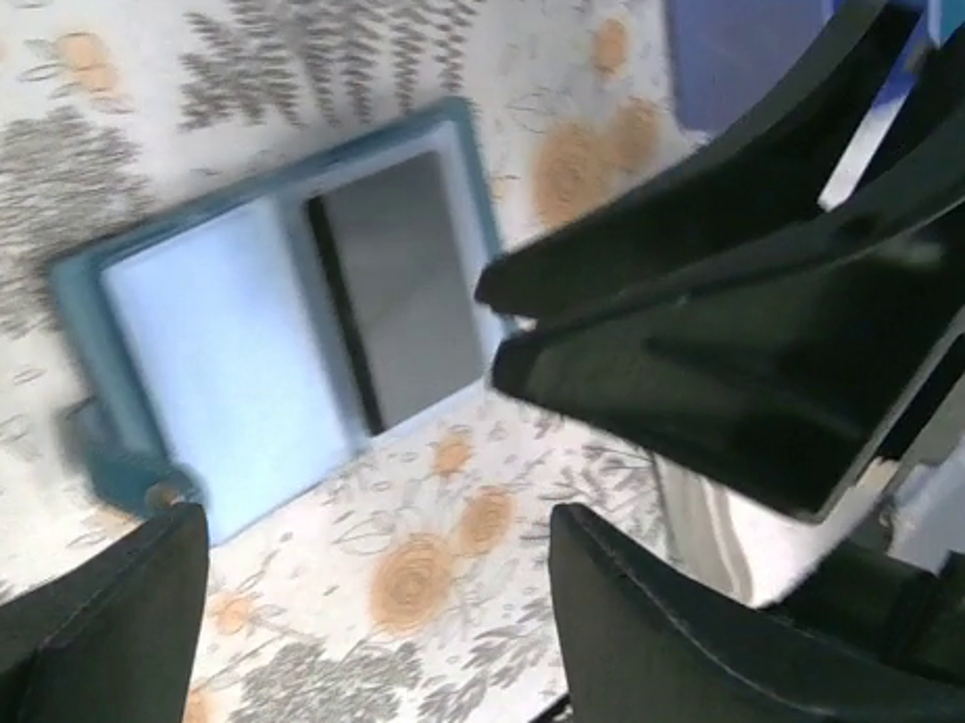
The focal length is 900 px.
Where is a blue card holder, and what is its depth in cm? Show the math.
Position in the image: (276, 319)
Opposite edges: (235, 183), (347, 462)
Size in pixels = √((347 − 235)² + (462 − 183)²) = 301 px
True size ≈ 10.0 cm
Distance = focal length × true size ÷ size in pixels = 900 × 10.0 ÷ 301 = 29.9 cm
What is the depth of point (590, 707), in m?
0.118
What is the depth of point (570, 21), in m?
0.342
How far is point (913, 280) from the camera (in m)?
0.178
